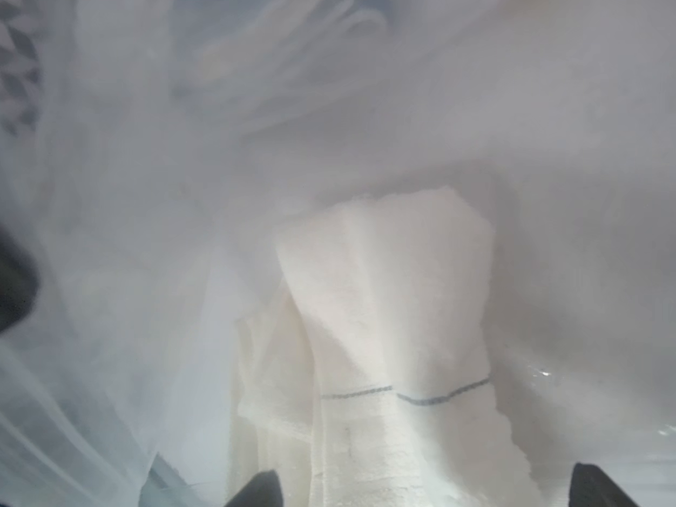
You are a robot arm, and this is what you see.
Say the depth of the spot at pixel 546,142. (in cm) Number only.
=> 16.6
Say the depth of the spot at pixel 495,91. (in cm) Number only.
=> 18.0
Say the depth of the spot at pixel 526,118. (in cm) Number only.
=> 17.2
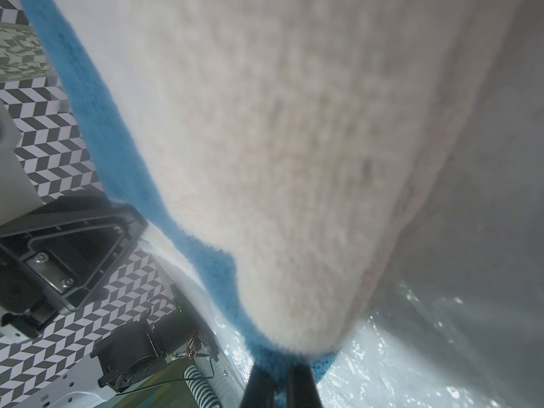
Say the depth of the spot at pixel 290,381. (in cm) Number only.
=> 6.8
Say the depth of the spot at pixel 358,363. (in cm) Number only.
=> 10.8
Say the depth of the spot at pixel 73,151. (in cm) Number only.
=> 52.5
